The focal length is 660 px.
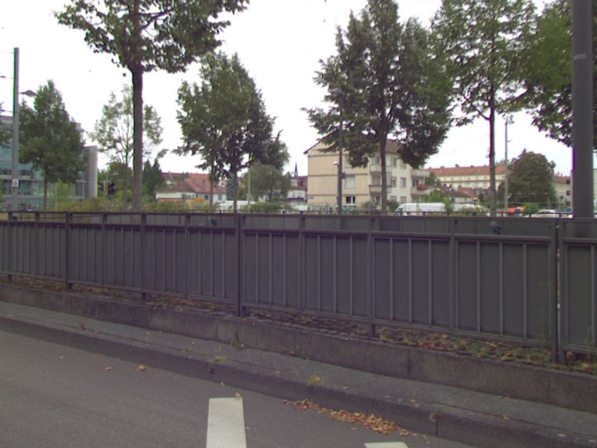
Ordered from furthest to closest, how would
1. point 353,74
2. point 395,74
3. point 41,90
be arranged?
point 41,90, point 353,74, point 395,74

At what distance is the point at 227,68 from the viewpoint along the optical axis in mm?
22849

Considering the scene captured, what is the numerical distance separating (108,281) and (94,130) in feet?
129

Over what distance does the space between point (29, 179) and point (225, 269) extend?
4966cm

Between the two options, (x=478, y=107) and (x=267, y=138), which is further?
(x=267, y=138)

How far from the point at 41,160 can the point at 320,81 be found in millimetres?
28461

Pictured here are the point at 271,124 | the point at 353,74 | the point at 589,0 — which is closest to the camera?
the point at 589,0

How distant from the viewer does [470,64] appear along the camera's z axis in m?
16.4

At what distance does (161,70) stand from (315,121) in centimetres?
2499

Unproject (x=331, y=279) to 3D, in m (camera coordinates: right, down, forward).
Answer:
(0.26, 0.44, 5.55)

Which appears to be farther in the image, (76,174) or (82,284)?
(76,174)

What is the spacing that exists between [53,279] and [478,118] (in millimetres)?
12094

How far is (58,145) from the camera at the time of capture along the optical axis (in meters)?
48.6

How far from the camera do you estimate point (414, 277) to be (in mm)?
5135

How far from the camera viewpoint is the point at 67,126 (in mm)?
50476

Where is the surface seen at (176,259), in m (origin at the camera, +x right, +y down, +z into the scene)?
(-1.26, 0.36, 6.74)

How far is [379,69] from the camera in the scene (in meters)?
30.5

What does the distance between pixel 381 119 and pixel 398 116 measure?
2.81 feet

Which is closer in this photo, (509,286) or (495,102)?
(509,286)

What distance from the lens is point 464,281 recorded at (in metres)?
4.95

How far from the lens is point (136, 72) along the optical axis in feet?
25.8

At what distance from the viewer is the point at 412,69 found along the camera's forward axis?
29.5 m

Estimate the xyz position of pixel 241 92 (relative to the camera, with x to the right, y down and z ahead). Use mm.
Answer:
(-1944, -4338, 22305)
